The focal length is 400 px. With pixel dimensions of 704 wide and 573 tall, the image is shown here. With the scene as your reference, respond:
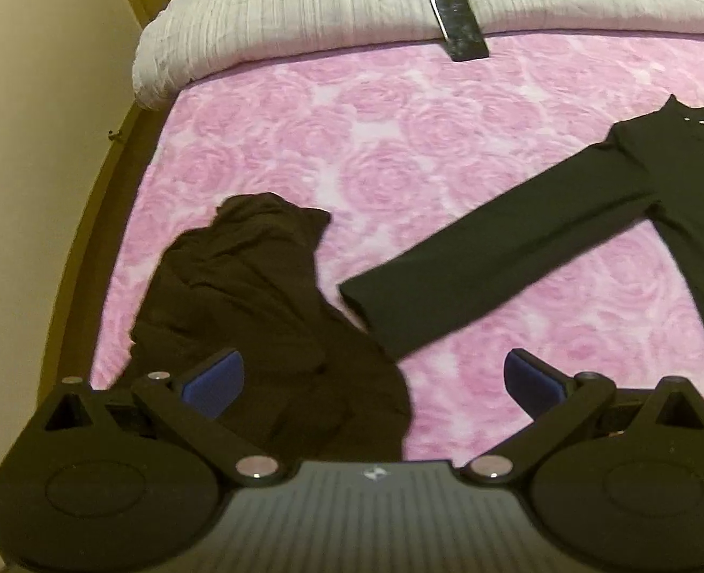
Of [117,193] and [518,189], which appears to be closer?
[518,189]

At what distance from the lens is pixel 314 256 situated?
1.589ft

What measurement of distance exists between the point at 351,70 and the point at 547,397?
28.78 inches

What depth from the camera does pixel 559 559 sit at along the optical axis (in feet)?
0.13

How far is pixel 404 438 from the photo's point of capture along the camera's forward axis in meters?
0.36

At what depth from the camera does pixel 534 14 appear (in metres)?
0.62

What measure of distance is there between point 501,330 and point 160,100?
865mm

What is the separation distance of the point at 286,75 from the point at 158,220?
37.6 cm

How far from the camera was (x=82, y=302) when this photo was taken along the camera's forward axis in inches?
57.54

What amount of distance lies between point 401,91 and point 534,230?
1.168 ft

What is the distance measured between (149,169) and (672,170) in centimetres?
87.1

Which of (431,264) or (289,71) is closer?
(431,264)

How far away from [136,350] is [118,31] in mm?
2209

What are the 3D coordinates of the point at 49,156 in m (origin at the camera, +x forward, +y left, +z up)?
(1.273, 1.307, 0.515)

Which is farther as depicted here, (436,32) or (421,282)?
(436,32)

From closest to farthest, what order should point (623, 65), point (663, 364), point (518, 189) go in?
1. point (663, 364)
2. point (518, 189)
3. point (623, 65)

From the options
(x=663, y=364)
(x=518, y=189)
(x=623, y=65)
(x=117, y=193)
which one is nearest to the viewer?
(x=663, y=364)

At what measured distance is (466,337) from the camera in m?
0.41

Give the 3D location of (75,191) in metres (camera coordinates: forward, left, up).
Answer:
(1.476, 1.280, 0.401)

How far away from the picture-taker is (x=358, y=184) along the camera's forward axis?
0.54 metres

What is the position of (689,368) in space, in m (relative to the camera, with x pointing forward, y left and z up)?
(0.319, -0.371, -0.102)

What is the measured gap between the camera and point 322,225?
0.51 m

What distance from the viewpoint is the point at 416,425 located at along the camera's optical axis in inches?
14.47
